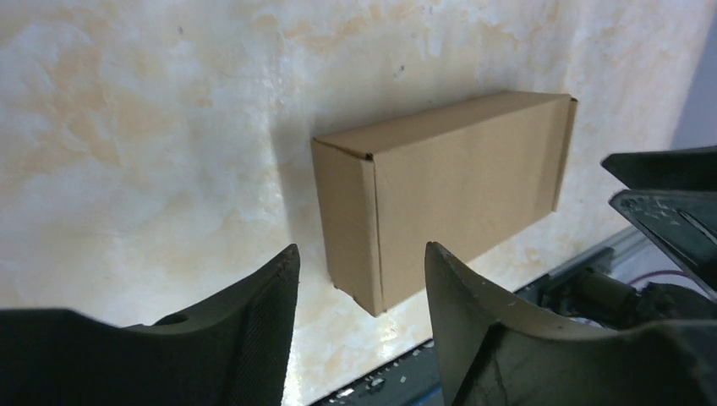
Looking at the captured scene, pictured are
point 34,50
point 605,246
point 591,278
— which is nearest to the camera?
point 34,50

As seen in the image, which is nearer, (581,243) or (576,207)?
(576,207)

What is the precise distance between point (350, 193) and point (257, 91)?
0.066 metres

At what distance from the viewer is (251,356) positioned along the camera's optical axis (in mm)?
82

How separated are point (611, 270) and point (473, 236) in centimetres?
47.9

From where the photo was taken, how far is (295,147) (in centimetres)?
19.4

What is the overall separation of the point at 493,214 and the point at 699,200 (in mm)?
118

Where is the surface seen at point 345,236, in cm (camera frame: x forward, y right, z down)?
(19.9, -1.0, 1.8)

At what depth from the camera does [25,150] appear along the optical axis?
131mm

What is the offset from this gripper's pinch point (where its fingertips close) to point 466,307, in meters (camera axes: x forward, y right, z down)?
(-0.060, 0.025, 0.006)

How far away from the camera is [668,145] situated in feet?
1.893

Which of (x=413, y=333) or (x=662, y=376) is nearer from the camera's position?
(x=662, y=376)

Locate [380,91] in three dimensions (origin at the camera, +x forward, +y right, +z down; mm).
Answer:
(216, 10, -66)

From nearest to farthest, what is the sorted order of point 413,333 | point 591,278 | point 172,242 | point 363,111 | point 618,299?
point 172,242 < point 363,111 < point 413,333 < point 618,299 < point 591,278

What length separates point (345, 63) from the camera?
196 mm

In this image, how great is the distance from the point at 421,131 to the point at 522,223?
122 mm

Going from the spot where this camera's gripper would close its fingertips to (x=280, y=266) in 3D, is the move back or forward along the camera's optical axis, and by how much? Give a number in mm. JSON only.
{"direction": "back", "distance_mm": 38}

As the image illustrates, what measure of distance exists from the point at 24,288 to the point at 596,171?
0.517m

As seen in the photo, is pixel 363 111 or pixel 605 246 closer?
pixel 363 111

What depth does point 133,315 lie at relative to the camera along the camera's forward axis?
0.171 m

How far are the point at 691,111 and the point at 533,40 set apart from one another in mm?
476

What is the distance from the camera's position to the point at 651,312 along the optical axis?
408 millimetres

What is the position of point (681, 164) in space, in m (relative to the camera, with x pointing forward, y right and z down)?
(0.270, 0.236, -0.029)

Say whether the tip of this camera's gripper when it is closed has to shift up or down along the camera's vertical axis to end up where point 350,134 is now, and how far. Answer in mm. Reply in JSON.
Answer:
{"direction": "up", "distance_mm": 56}

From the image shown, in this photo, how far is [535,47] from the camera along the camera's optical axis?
0.292 m

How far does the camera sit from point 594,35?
340mm

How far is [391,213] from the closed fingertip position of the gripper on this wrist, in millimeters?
35
